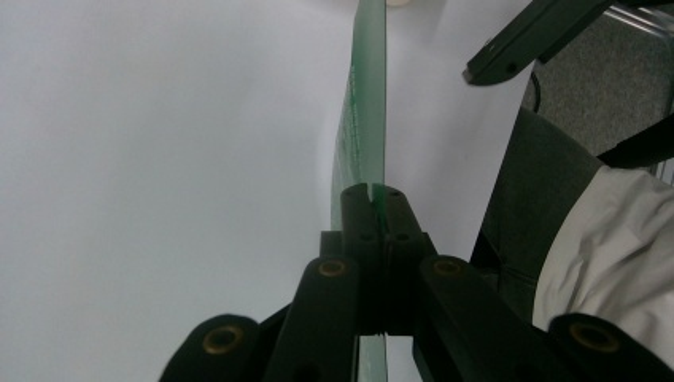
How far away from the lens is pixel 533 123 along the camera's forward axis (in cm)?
63.3

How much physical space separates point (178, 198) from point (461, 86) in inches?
11.68

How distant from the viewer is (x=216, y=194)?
1.030 feet

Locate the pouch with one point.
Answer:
(366,120)

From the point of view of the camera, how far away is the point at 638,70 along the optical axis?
1.339 metres

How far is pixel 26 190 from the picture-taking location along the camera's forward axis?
0.973 feet

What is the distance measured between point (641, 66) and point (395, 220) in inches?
70.33

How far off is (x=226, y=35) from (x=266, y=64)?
0.154ft

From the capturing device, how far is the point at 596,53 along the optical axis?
1328mm

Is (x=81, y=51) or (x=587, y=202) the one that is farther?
(x=587, y=202)

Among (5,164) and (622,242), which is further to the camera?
(622,242)

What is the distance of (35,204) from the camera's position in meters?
0.296

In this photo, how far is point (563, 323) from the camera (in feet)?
0.201

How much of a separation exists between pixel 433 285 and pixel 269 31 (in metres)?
0.330

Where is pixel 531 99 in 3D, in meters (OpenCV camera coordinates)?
(0.722, -0.341, 1.273)

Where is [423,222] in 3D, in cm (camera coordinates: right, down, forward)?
(8.4, 3.0, 33.4)

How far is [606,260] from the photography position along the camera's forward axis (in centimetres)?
54.3
